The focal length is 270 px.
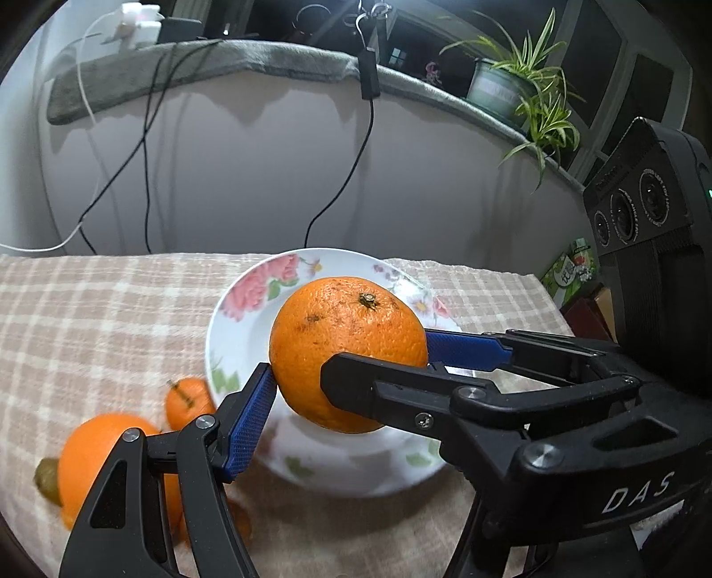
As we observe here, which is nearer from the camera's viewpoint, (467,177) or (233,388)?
(233,388)

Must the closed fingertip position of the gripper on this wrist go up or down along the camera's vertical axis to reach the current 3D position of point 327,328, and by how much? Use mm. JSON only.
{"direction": "up", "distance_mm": 23}

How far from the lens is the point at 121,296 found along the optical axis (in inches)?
6.37

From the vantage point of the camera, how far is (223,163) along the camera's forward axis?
0.298 meters

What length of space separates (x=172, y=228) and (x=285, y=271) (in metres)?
0.278

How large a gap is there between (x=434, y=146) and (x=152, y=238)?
1.486 feet

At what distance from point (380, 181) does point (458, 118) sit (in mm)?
156

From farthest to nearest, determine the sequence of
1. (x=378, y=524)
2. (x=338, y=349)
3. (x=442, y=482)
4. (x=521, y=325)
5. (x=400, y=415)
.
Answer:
(x=521, y=325)
(x=442, y=482)
(x=378, y=524)
(x=338, y=349)
(x=400, y=415)

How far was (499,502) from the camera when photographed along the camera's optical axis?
3.2 cm

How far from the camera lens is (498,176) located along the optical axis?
404mm

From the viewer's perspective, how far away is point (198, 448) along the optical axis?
0.059 metres

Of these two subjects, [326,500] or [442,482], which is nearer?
[326,500]

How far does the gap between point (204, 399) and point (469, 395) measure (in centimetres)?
12.3

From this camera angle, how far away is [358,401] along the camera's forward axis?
3.11 inches

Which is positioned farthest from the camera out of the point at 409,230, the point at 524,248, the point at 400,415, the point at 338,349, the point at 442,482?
the point at 524,248

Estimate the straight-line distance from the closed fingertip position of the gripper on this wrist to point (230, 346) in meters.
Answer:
0.071

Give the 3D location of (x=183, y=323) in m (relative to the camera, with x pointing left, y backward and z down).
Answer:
(0.122, -0.171, 0.020)

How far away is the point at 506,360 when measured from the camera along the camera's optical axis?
118 mm

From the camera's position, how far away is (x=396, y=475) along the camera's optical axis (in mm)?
119

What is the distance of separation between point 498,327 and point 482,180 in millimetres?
277

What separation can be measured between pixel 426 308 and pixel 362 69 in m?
0.273

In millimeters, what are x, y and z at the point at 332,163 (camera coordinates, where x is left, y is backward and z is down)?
(25, -340, -179)

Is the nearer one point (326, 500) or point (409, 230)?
point (326, 500)

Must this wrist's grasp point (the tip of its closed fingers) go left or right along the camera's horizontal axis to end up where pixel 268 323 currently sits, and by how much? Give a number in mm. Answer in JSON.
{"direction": "left", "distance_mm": 55}

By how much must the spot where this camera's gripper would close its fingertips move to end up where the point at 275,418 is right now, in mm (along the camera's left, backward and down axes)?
(41, -3, 32)

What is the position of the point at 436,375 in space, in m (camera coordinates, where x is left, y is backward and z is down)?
(-0.023, -0.069, 0.021)

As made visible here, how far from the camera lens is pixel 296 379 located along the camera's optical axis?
9.6 cm
